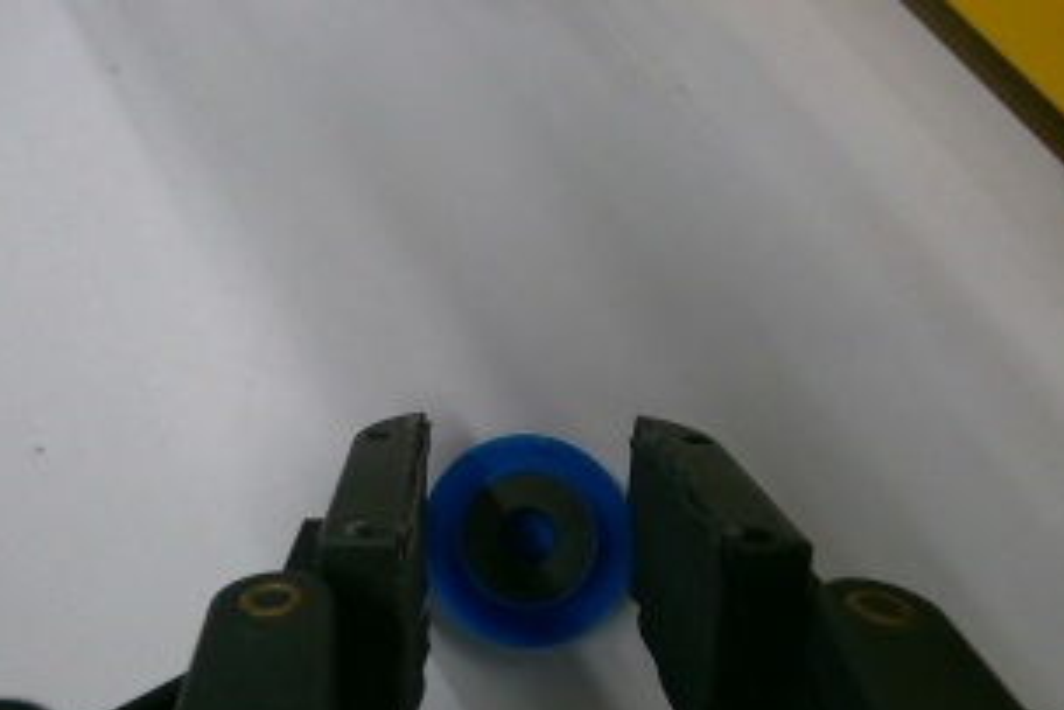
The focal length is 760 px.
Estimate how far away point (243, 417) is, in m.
0.119
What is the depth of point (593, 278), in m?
0.126
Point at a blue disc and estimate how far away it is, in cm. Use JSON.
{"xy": [530, 515], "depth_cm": 8.9}
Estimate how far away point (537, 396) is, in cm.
11.9
